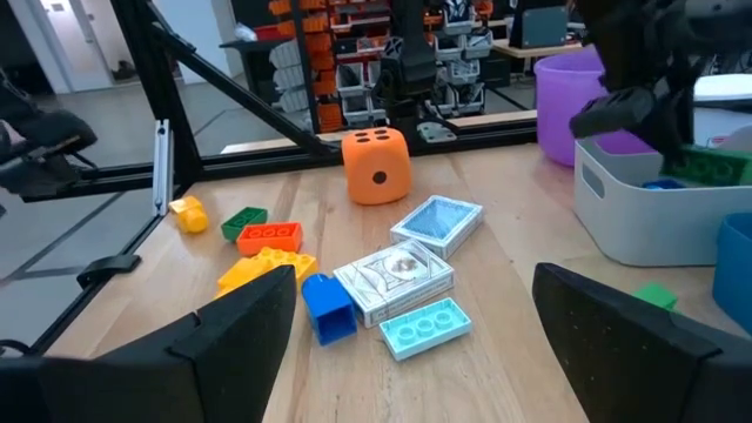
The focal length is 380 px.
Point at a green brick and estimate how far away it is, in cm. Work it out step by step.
Pixel: (252, 216)
Edge pixels: (223, 234), (265, 209)
Size in pixels = √((265 - 223)² + (234 - 209)²) = 49 px
Real size ≈ 5.6 cm
Depth = focal length × real size / size in pixels = 380 × 5.6 / 49 = 43.4 cm
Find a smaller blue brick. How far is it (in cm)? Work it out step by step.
Pixel: (324, 294)
Edge pixels: (319, 274), (340, 337)
Size in pixels = √((340 - 319)² + (337 - 274)²) = 66 px
Real size ≈ 5.6 cm
Depth = focal length × real size / size in pixels = 380 × 5.6 / 66 = 32.2 cm
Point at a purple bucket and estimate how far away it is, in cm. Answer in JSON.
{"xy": [568, 72], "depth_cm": 46.1}
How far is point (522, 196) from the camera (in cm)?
47.3
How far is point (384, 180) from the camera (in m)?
0.471
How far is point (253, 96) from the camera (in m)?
0.572
